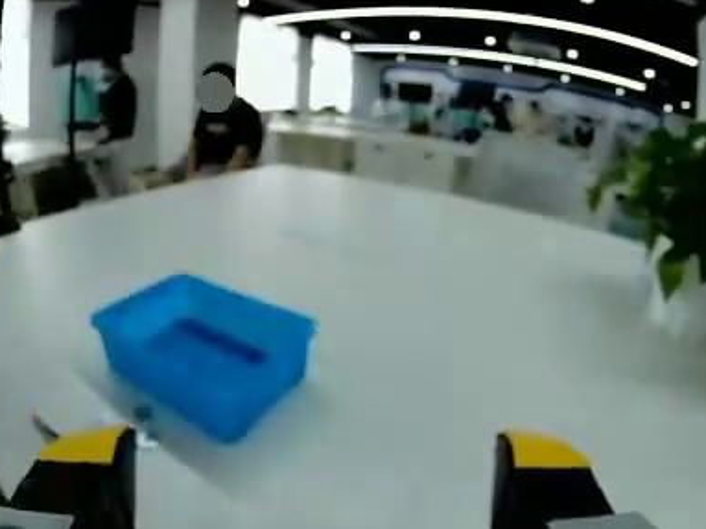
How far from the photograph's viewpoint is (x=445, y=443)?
0.28 m

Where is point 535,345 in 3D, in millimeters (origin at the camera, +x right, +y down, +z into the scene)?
(211, 94, 410)

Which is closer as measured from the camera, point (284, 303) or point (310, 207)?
point (284, 303)

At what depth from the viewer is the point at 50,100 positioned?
292.4 centimetres

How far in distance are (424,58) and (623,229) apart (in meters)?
3.85

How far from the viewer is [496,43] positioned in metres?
4.47

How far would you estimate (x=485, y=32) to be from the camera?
14.627ft

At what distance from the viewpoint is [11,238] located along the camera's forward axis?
527 mm

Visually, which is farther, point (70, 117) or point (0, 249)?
point (70, 117)

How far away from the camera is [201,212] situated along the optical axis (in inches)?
29.70

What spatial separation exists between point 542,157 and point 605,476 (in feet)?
4.96

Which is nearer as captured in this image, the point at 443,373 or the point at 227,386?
the point at 227,386

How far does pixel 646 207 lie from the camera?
0.43m

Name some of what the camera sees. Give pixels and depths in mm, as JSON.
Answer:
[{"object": "container", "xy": [205, 351], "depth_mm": 344}]

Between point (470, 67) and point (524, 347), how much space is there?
537.8 cm

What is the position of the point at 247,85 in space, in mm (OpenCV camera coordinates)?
(-1374, -2398, 4715)

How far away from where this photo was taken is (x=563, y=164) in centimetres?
144.3

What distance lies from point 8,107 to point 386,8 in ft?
15.07
